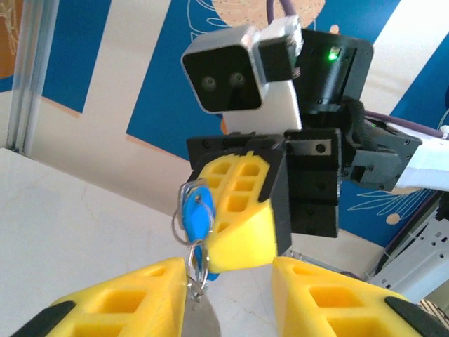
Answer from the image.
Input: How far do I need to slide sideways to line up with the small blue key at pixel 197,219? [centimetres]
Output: left 1.3
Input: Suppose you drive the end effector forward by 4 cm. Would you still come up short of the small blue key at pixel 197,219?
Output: no
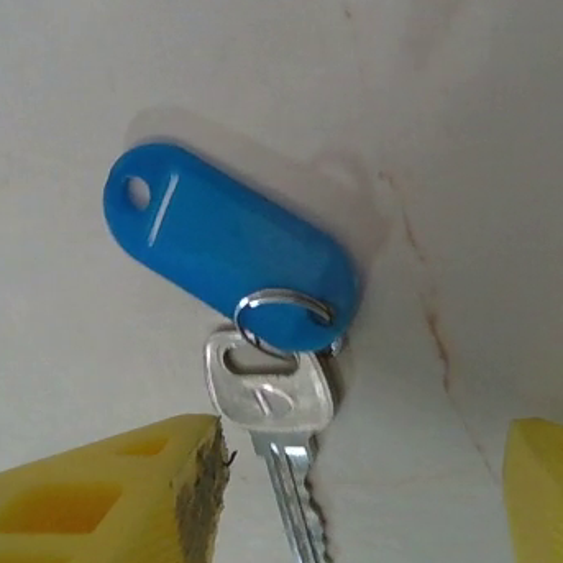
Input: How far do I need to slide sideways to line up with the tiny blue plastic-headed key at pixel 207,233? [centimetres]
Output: left 2.6
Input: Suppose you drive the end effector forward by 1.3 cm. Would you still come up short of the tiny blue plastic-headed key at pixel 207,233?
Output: yes
